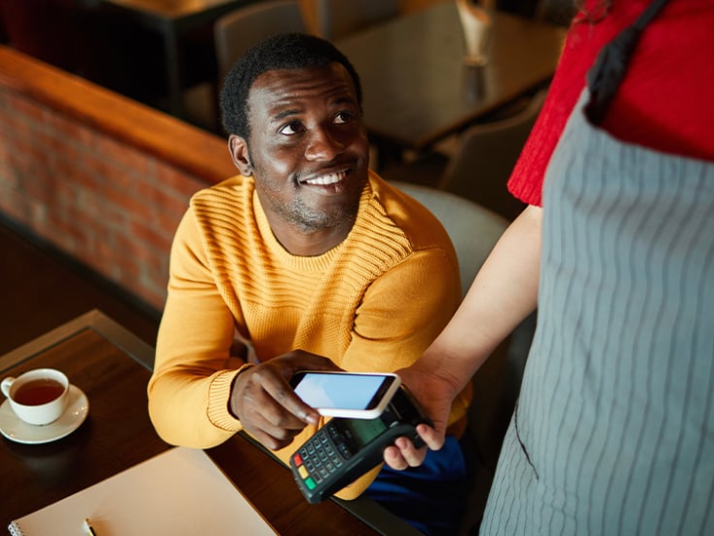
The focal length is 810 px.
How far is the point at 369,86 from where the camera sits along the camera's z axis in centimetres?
271

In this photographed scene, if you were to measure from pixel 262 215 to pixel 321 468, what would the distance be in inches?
19.3

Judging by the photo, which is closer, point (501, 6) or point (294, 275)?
point (294, 275)

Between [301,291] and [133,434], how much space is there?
338 millimetres

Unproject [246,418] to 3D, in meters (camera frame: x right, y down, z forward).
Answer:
(-0.14, 0.20, 1.06)

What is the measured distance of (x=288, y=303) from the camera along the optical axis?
4.30 ft

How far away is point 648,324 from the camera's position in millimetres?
726

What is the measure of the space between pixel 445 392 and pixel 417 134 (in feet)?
5.03

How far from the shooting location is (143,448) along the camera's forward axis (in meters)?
1.18

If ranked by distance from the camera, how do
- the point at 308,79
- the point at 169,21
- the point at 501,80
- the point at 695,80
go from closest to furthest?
the point at 695,80 < the point at 308,79 < the point at 501,80 < the point at 169,21

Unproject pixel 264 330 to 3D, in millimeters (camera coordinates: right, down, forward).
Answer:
(-155, 105, 1345)

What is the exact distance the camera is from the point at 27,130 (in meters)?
2.84

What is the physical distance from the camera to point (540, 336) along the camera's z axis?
84cm

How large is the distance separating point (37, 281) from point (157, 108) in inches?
55.9

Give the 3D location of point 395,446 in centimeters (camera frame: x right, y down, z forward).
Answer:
(5, 21, 95)

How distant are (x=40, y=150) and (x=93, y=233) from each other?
0.35 metres

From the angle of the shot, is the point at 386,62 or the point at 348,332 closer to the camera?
the point at 348,332

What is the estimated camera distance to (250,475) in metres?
1.15

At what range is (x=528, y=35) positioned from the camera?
325 cm

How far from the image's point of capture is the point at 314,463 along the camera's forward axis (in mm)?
987

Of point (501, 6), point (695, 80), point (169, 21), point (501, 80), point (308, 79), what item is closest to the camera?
point (695, 80)

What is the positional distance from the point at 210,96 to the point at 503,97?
1.97 meters

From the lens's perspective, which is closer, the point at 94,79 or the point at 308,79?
the point at 308,79
